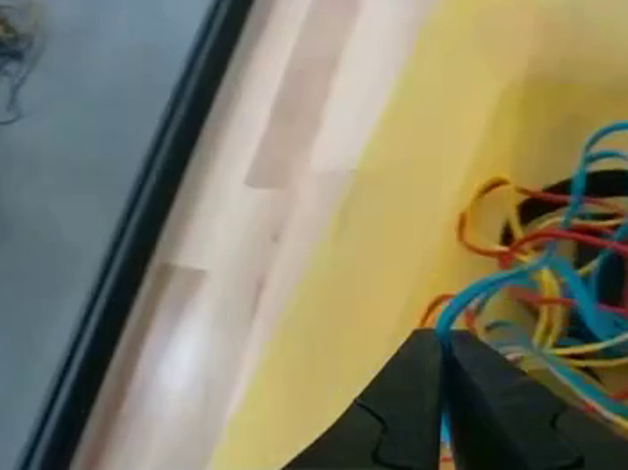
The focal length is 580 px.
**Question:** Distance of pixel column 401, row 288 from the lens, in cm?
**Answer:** 27.5cm.

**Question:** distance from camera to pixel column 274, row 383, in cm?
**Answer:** 22.8cm.

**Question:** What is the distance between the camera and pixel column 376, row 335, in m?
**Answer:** 0.273m.

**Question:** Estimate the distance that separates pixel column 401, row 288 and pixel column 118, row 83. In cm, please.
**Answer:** 213.3cm.

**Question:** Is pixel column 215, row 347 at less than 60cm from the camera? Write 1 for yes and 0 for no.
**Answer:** 1

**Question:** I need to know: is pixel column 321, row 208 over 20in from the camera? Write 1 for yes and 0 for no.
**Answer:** 0

